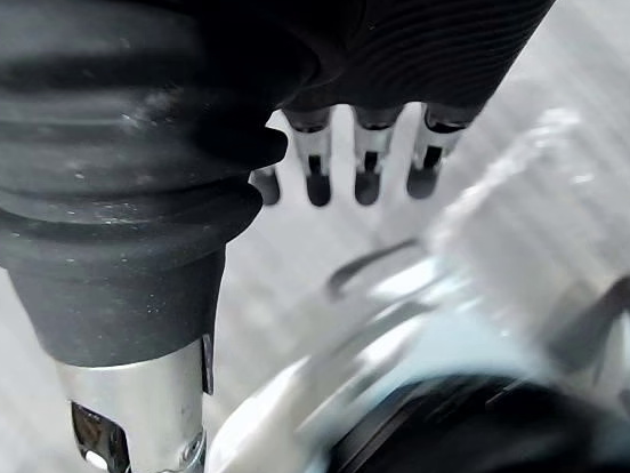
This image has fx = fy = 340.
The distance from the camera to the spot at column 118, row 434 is 7.4 centimeters.
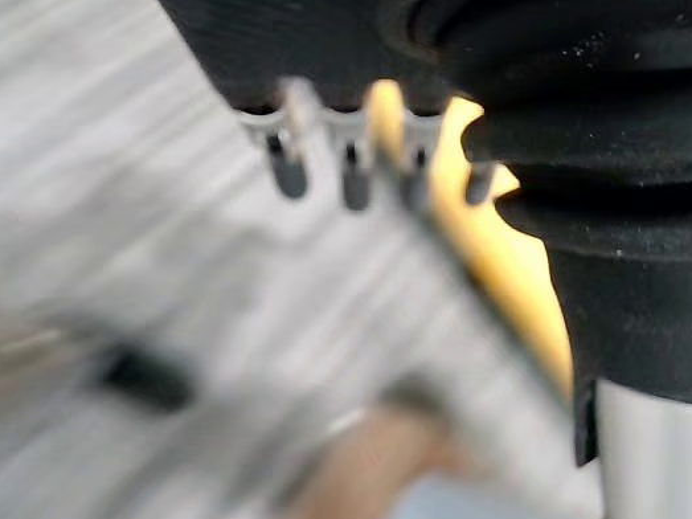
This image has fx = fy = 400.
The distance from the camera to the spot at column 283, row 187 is 16.6 centimeters.
